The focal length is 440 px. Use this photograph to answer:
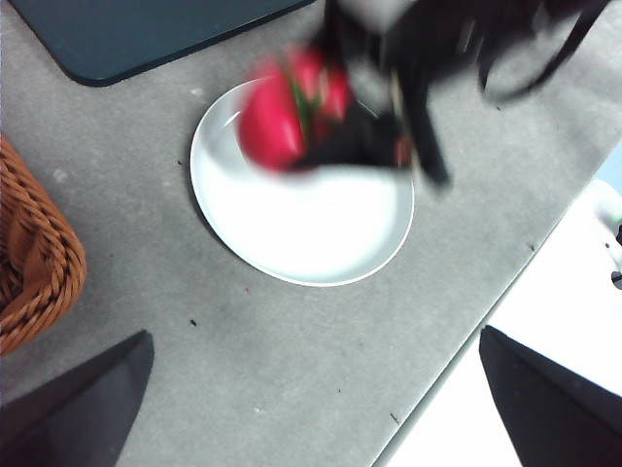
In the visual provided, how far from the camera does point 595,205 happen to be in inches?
19.11

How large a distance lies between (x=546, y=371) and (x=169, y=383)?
0.808ft

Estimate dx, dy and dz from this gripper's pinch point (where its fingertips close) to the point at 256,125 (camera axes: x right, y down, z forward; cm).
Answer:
(-3.6, -9.0, 12.4)

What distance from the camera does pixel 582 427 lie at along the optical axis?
0.080m

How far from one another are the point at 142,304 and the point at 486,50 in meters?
0.255

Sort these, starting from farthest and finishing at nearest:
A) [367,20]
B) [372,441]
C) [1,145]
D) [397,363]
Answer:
[397,363], [372,441], [1,145], [367,20]

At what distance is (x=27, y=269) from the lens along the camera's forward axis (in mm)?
248

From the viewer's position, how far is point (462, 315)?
0.376 metres

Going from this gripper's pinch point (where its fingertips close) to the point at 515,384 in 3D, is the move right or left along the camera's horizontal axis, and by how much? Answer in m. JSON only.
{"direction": "right", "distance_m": 0.044}

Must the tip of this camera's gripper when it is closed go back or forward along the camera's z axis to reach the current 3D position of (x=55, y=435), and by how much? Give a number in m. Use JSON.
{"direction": "back", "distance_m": 0.039}

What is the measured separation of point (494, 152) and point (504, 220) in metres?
0.078

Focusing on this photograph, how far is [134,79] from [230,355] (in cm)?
23.0

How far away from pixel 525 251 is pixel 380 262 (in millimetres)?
169

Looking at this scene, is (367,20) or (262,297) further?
(262,297)

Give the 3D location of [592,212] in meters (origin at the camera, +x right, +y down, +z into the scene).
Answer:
(0.296, -0.023, 0.479)

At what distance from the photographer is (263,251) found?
332 mm

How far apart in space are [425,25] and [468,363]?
0.865 ft

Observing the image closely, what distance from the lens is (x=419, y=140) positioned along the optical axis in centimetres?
23.1

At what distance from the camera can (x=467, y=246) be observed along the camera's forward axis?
406 millimetres

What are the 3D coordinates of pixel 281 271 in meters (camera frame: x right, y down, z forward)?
(-0.028, 0.028, 0.330)

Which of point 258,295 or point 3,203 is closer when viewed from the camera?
point 3,203

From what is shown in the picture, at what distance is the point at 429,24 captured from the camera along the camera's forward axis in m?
0.213

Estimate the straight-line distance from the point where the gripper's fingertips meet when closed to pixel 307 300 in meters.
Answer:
0.213

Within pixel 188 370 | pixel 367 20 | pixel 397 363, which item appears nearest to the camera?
pixel 367 20

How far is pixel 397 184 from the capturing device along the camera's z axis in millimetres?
392

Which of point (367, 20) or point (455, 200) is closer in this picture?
point (367, 20)

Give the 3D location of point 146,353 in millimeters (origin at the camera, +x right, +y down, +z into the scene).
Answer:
(-46, 32, 118)
